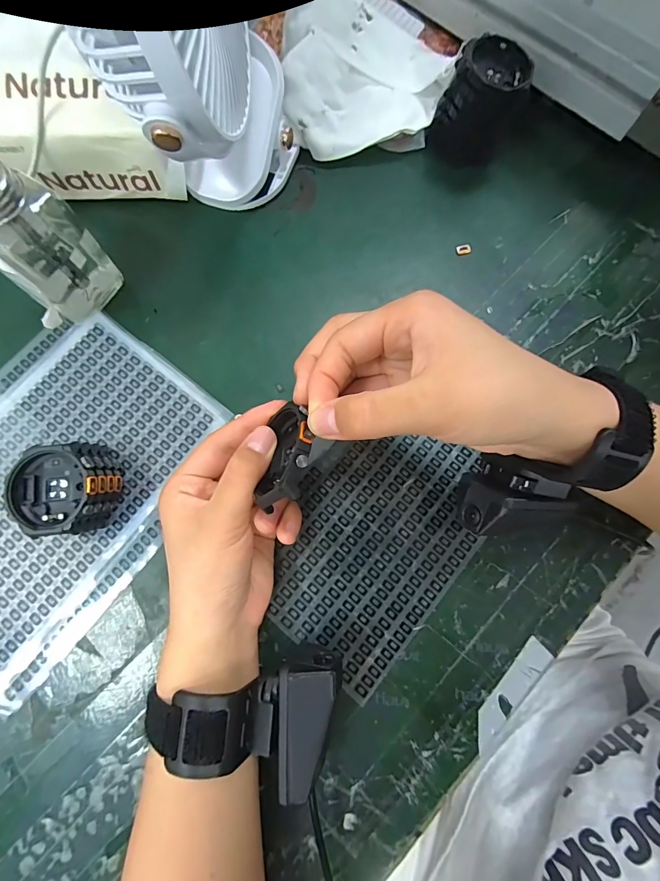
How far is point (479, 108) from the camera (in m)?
0.28
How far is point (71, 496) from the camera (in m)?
0.22
